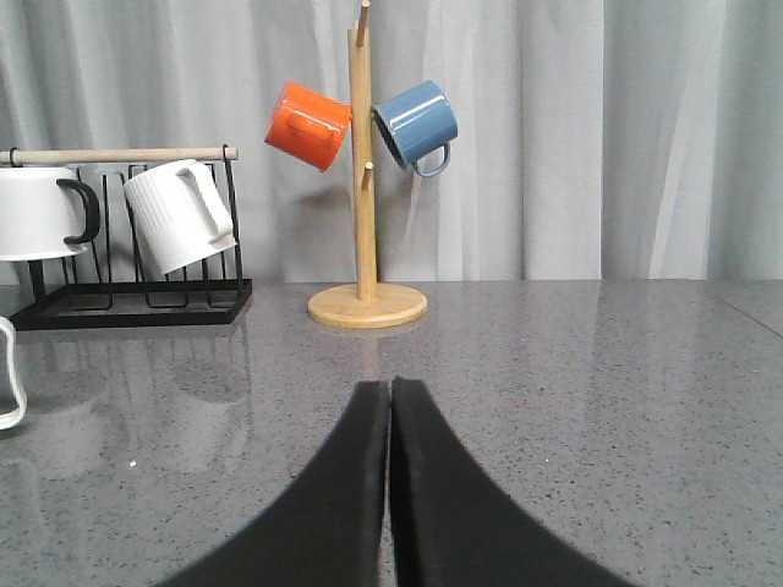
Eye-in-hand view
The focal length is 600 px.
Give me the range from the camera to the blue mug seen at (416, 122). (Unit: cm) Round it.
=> About 62 centimetres
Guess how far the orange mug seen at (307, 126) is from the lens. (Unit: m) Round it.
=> About 0.62 metres
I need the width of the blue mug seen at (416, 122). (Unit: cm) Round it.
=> About 7 centimetres
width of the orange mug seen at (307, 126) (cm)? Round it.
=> About 7 centimetres
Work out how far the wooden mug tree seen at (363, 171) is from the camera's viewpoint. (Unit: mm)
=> About 620 millimetres
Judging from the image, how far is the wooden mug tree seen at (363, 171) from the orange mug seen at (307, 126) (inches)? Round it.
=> About 3 inches
